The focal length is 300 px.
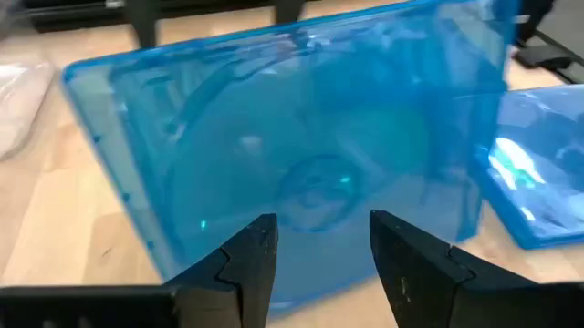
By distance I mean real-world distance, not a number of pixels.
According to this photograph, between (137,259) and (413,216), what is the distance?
0.16m

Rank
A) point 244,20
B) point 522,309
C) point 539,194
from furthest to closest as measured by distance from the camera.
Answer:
point 244,20, point 539,194, point 522,309

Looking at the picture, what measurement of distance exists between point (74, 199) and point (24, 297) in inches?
8.27

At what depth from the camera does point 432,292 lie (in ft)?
0.22

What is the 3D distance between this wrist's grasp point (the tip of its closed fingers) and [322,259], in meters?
0.04

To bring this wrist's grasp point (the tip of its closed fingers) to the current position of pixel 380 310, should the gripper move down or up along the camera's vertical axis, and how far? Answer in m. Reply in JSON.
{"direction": "down", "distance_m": 0.058}

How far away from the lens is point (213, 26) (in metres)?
0.36

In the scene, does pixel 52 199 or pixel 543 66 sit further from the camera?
pixel 543 66

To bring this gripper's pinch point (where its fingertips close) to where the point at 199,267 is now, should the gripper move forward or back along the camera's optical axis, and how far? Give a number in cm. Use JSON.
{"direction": "back", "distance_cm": 4.5}

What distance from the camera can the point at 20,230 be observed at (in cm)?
19.1

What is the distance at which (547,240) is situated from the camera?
0.18 meters

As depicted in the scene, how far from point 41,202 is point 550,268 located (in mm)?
330

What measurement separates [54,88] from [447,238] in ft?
1.19

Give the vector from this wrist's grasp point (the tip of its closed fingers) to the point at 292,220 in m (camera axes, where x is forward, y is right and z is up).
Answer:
(0.018, -0.011, -0.004)

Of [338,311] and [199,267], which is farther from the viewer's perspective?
[338,311]

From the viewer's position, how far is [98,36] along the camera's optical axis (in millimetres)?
345

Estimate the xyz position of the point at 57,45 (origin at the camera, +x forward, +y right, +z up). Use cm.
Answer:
(33.5, -27.1, 14.0)

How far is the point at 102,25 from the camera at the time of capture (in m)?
0.36

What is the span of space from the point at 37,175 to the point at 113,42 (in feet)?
0.63

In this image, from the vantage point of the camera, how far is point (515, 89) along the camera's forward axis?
27.3 centimetres

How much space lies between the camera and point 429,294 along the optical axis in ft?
0.22

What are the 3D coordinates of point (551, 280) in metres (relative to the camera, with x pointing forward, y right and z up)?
(0.166, 0.146, -0.064)

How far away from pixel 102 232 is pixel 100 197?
3.0cm

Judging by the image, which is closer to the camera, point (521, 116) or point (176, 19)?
point (521, 116)

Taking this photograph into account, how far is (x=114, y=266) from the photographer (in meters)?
0.18

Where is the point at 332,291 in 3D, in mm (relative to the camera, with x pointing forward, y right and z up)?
(164, 21, -69)

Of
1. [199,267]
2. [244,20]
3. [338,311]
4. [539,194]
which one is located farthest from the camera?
[244,20]
